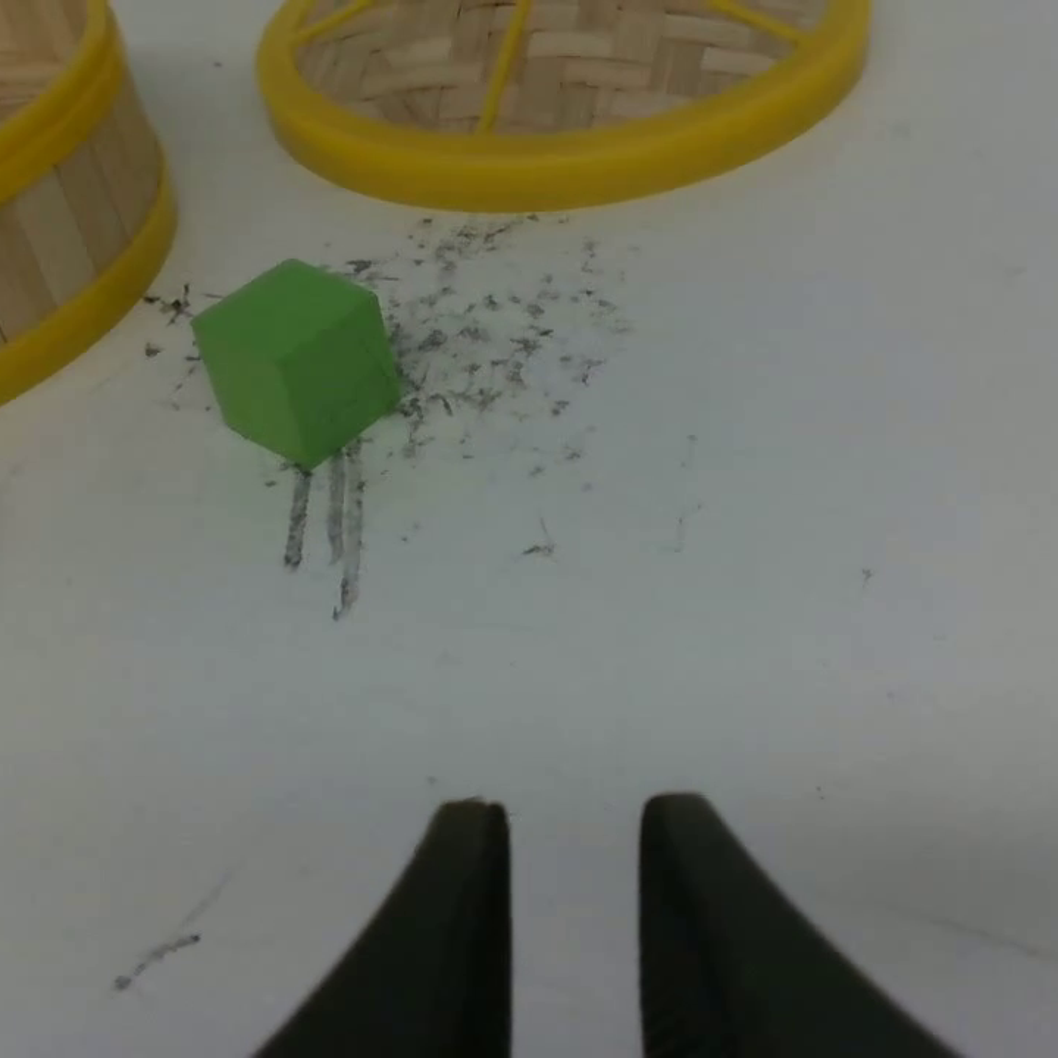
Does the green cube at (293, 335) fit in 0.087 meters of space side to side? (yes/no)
Yes.
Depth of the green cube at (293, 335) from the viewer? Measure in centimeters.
31.9 centimeters.
